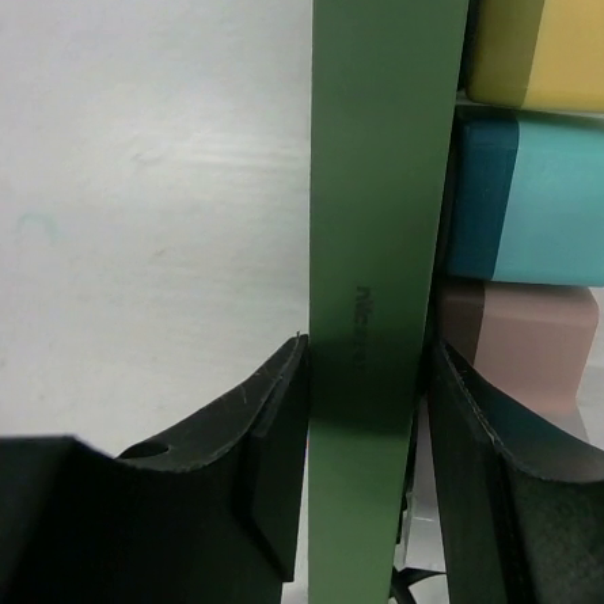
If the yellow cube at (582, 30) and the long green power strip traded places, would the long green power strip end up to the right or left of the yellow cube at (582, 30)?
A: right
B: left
A
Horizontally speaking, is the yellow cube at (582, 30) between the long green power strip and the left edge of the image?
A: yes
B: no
B
